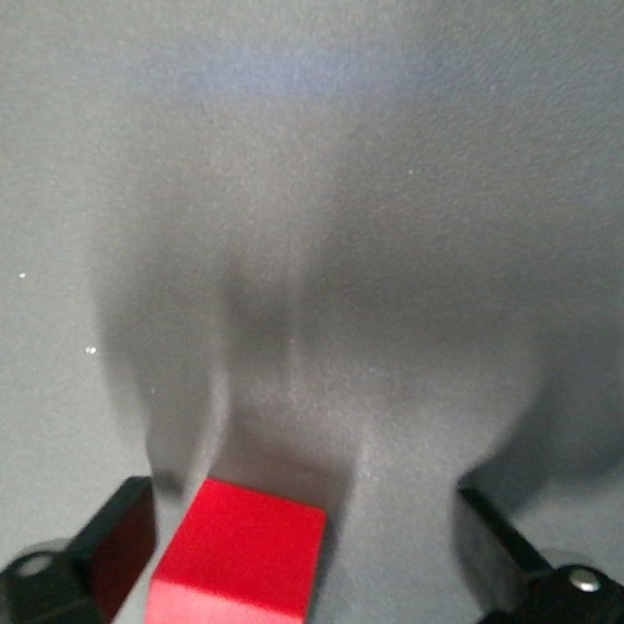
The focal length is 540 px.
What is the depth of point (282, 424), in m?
0.136
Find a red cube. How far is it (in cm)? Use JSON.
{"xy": [238, 557], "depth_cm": 12.3}
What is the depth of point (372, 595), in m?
0.150
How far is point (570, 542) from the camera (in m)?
0.135
